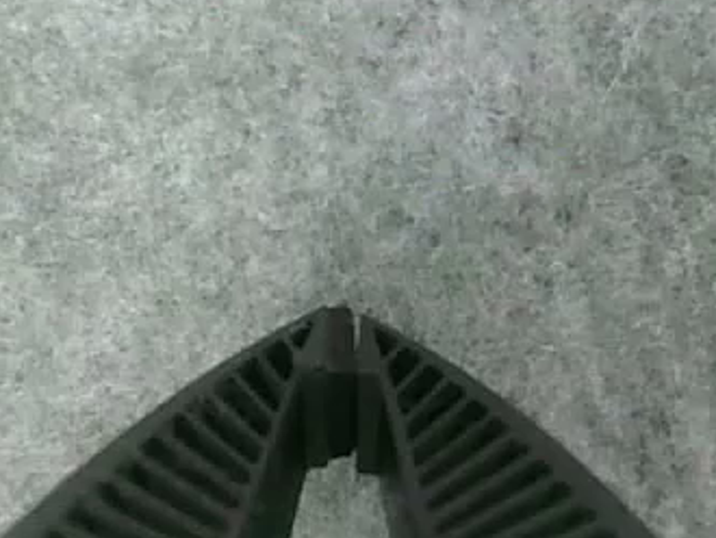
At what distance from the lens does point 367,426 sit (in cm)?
11.6

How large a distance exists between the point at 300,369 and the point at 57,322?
44mm

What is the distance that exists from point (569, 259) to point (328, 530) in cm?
5.0

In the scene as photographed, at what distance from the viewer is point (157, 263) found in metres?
0.141

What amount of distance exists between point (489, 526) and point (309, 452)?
0.032 m

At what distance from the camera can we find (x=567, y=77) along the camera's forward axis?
0.457ft

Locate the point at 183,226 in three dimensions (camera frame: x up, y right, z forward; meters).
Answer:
(0.006, -0.025, 0.141)

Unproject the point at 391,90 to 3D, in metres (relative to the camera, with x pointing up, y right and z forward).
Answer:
(0.026, 0.005, 0.140)

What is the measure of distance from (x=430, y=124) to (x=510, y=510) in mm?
64

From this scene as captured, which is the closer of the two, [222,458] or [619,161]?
[222,458]

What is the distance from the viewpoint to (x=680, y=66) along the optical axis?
13.9 cm

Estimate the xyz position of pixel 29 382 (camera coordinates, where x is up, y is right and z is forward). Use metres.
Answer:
(-0.016, -0.046, 0.142)

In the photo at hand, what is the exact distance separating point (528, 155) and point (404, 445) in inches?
2.12

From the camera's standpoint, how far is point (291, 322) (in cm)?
12.6

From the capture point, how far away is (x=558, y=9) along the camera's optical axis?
140 mm

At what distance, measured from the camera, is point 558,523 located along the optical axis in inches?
3.60

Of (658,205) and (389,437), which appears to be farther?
(658,205)

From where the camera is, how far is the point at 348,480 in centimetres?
13.9

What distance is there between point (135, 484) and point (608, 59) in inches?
3.43

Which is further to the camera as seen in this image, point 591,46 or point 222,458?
point 591,46

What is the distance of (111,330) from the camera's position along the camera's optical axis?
0.463ft
